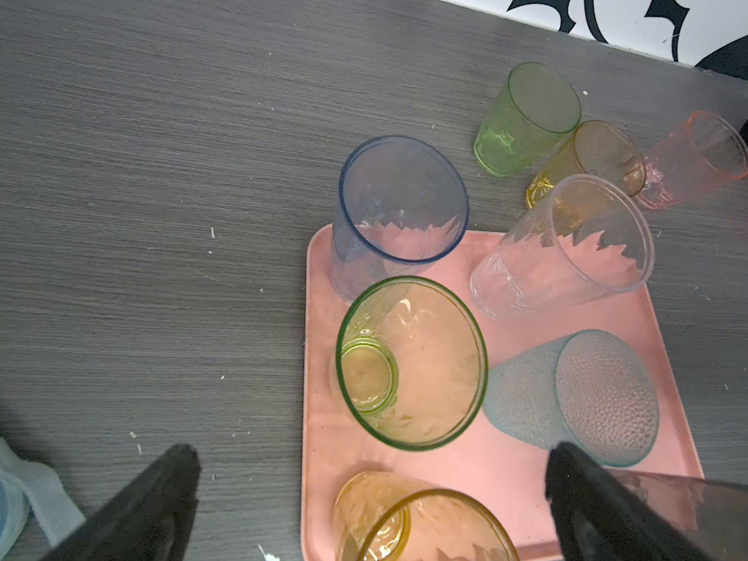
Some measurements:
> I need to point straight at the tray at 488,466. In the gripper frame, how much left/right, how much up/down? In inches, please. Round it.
right by 4 in, down by 8 in
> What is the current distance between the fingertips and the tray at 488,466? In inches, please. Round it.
11 in
